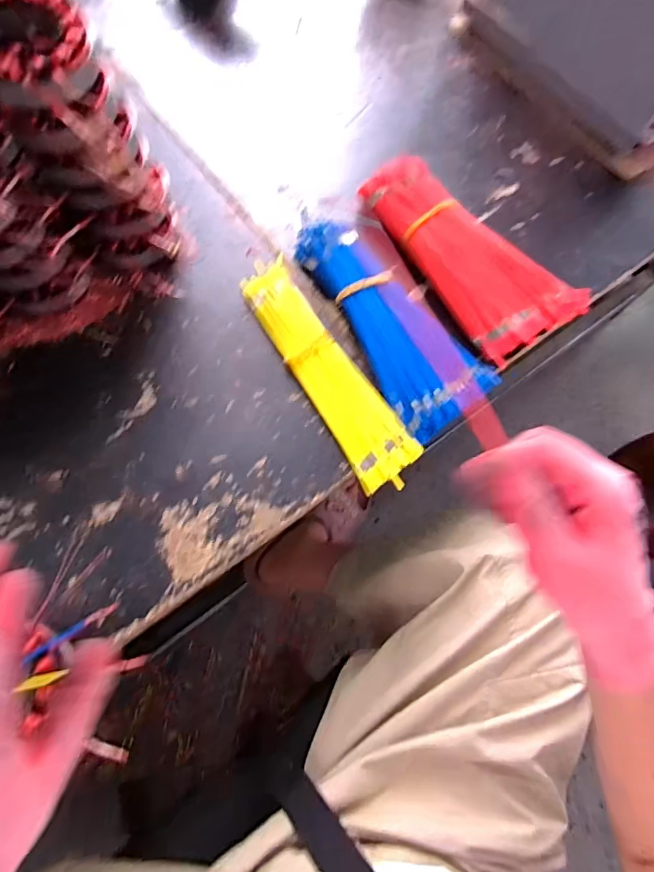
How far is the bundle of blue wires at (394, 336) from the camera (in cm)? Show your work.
Edges: (296, 243), (464, 413)
True span ≈ 23.2 cm
Span in the image = sqrt((464 - 296)^2 + (413 - 243)^2) = 239 px
Focal length ≈ 480 px
Depth = focal length * true span / span in the image = 480 * 23.2 / 239 = 46.6 cm
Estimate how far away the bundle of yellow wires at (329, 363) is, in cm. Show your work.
Edges: (264, 266), (402, 488)
True span ≈ 24.5 cm
Span in the image = sqrt((402 - 264)^2 + (488 - 266)^2) = 261 px
Depth = focal length * true span / span in the image = 480 * 24.5 / 261 = 45.1 cm
